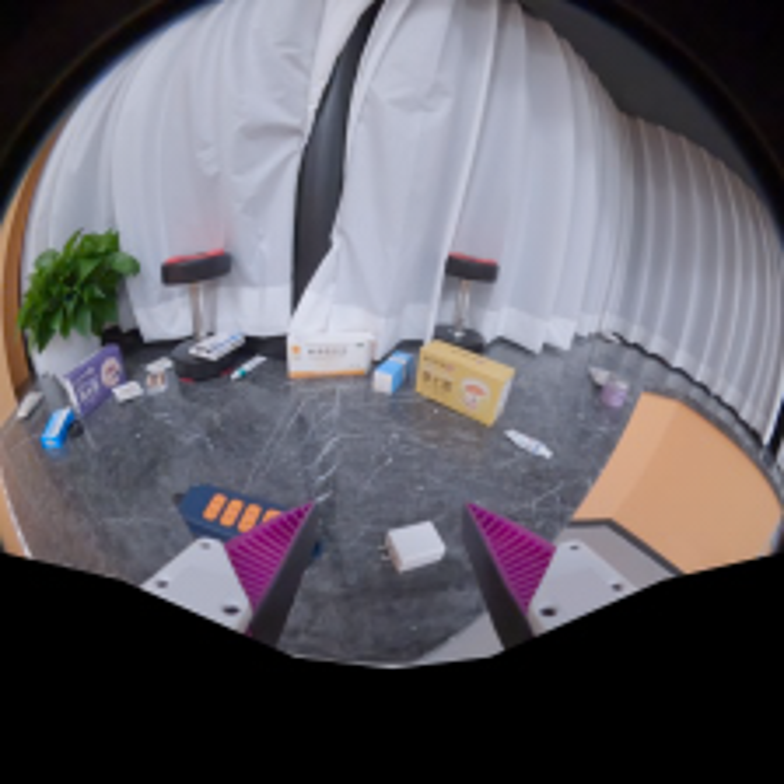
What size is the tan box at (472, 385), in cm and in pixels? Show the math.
Physical size ~ 17.8 cm
Endpoints: (419, 364), (506, 399)
Apparent size = sqrt((506 - 419)**2 + (399 - 364)**2) = 94 px
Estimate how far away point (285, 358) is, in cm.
69.0
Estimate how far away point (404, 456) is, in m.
0.454
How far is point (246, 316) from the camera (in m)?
0.630
